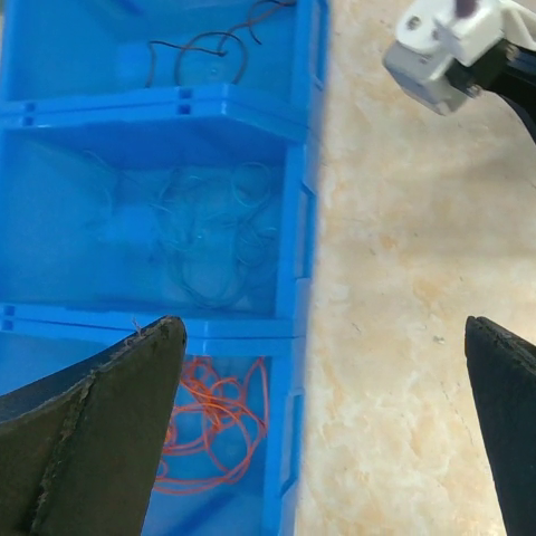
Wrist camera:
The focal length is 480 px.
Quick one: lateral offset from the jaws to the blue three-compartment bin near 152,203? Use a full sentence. To line the gripper up with the blue three-compartment bin near 152,203, it needs to move 15.9 centimetres to the left.
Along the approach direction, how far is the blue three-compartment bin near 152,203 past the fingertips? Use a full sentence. The axial distance from the jaws to the blue three-compartment bin near 152,203 is 25.2 centimetres.
